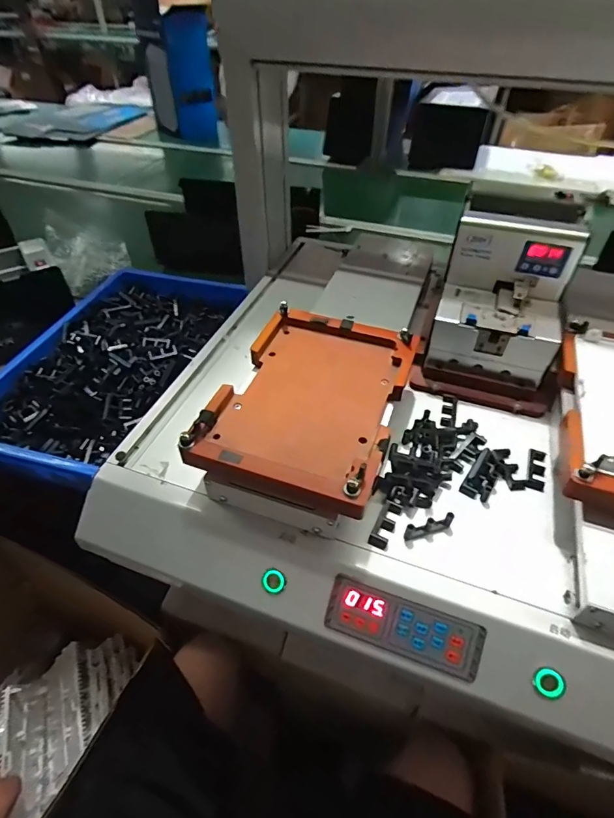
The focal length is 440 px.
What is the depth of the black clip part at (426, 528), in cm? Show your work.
Edge pixels: (403, 534), (453, 520)
True span ≈ 4.4 cm
Span in the image = √((453 − 403)² + (534 − 520)²) = 52 px
Depth = focal length × true span ÷ span in the image = 440 × 4.4 ÷ 52 = 37.2 cm
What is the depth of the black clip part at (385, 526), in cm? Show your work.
Edge pixels: (395, 503), (375, 548)
True span ≈ 4.2 cm
Span in the image = √((395 − 375)² + (548 − 503)²) = 49 px
Depth = focal length × true span ÷ span in the image = 440 × 4.2 ÷ 49 = 37.7 cm
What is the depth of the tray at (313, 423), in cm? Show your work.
Edge pixels: (324, 315), (266, 498)
True span ≈ 17.9 cm
Span in the image = √((324 − 266)² + (498 − 315)²) = 192 px
Depth = focal length × true span ÷ span in the image = 440 × 17.9 ÷ 192 = 41.0 cm
